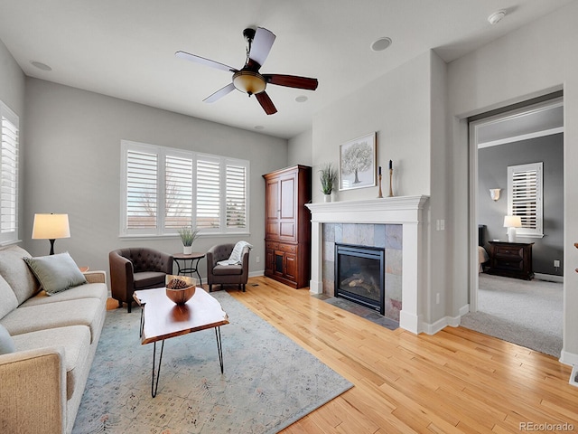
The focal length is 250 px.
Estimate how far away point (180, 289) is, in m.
2.33
